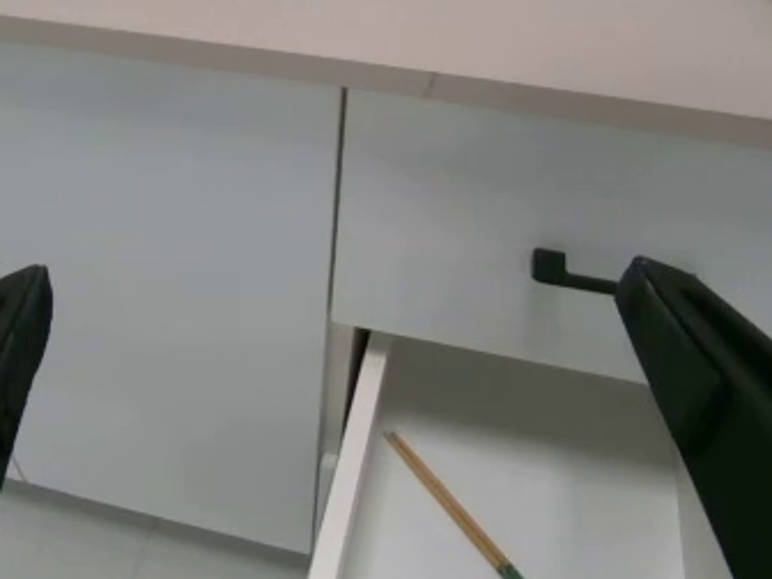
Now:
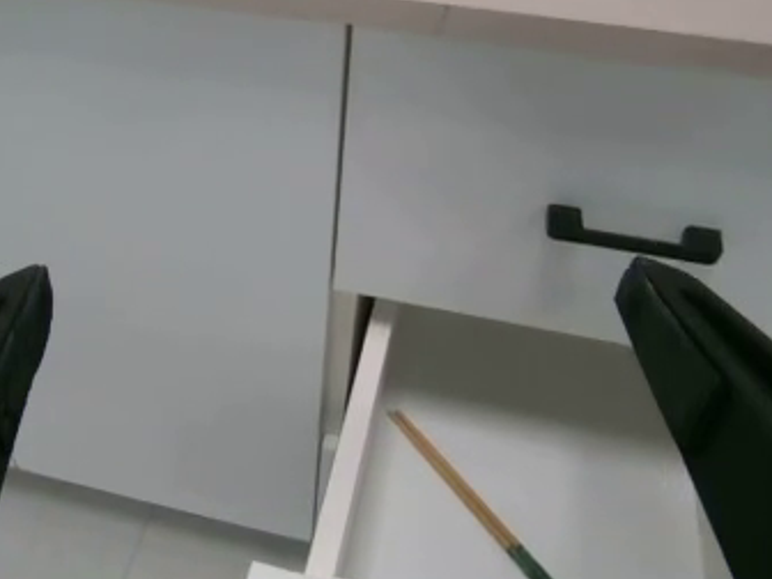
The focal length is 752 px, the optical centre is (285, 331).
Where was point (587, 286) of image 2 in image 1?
[572, 326]
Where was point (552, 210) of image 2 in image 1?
[537, 254]
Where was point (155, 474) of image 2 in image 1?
[158, 490]
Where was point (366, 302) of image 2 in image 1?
[362, 333]
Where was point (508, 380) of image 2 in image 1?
[500, 402]
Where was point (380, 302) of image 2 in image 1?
[375, 334]
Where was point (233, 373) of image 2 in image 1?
[234, 398]
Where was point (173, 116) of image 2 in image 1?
[178, 163]
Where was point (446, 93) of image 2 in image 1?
[437, 148]
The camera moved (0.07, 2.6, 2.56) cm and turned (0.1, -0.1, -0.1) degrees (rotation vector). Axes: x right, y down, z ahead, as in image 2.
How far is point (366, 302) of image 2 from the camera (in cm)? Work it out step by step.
In image 1: (362, 333)
Lens distortion: small
With the camera's turn undone = (362, 333) rotated by (-0.1, 0.1, 0.1) degrees = (363, 334)
Disparity in y = 334 - 302 = 32 px
Pixels from centre = 334 - 331 = 3 px
Depth = (focal length * move down - pixels from centre * move ahead) / disparity = (752 * 2.6 - 3 * 2.56) / 32 = (1955.2 - 7.68) / 32 = 1947.52 / 32 = 60.9 cm
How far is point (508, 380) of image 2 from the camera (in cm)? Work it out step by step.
In image 1: (500, 402)
Lens distortion: small
With the camera's turn undone = (500, 402) rotated by (-0.1, 0.1, 0.1) degrees = (501, 404)
Disparity in y = 404 - 380 = 24 px
Pixels from centre = 404 - 331 = 73 px
Depth = (focal length * move down - pixels from centre * move ahead) / disparity = (752 * 2.6 - 73 * 2.56) / 24 = (1955.2 - 186.88) / 24 = 1768.32 / 24 = 73.7 cm
